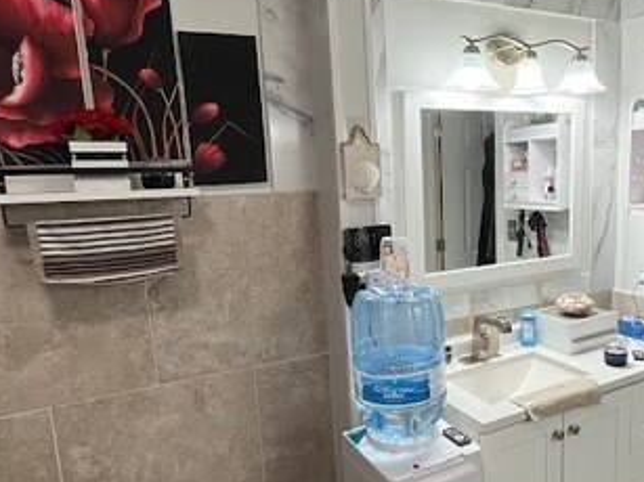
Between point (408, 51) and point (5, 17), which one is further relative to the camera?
point (408, 51)

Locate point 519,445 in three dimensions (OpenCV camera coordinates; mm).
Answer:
(602, 620, 1450)

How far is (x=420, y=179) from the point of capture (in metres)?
1.81

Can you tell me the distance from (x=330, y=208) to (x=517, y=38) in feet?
3.39

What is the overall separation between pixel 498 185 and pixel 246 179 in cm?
98

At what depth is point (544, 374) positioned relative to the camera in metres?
1.82

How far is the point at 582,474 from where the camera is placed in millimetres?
1561

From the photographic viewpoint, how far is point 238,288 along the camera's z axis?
162cm

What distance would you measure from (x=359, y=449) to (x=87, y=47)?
125 cm

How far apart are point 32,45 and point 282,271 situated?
32.7 inches

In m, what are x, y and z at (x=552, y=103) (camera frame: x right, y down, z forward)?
(0.94, -0.55, 1.98)

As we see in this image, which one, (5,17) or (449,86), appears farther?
(449,86)

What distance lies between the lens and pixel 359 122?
59.9 inches

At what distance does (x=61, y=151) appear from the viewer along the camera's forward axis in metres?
1.48

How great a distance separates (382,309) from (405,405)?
37 centimetres

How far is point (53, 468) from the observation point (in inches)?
59.2

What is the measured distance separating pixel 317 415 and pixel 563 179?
1351mm

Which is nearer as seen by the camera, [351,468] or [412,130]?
[351,468]

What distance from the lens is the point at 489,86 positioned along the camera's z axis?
1866mm

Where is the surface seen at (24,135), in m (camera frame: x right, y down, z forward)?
(-0.70, -0.25, 1.44)

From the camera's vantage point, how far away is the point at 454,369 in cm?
177
